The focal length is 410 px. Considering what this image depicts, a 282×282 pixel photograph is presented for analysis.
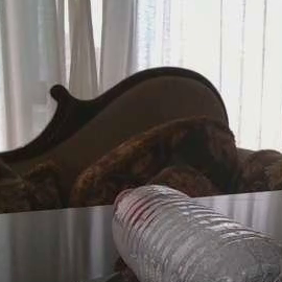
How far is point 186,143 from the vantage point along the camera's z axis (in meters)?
1.57

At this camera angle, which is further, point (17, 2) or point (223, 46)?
point (223, 46)

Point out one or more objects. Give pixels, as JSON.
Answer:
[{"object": "crushed clear plastic bottle", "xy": [206, 259]}]

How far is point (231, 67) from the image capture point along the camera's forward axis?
8.702 feet

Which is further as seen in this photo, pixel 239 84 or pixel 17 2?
pixel 239 84

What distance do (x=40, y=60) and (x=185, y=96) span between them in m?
0.83

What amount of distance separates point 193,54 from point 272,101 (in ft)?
2.25

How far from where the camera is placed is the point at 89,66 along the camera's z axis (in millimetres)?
2279

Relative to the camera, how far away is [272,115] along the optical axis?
282.5 centimetres

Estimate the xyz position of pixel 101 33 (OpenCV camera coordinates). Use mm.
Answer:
(-202, -571, 2321)

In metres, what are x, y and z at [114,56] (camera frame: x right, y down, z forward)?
(-0.140, -0.468, 2.372)

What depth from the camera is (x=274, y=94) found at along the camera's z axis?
2.81 metres

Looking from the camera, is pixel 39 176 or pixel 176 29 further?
pixel 176 29

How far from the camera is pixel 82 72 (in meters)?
2.27

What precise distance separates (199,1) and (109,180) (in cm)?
152.6

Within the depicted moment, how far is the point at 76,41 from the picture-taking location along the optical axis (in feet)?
7.41

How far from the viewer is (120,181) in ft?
4.83

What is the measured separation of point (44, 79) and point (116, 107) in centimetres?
64.8
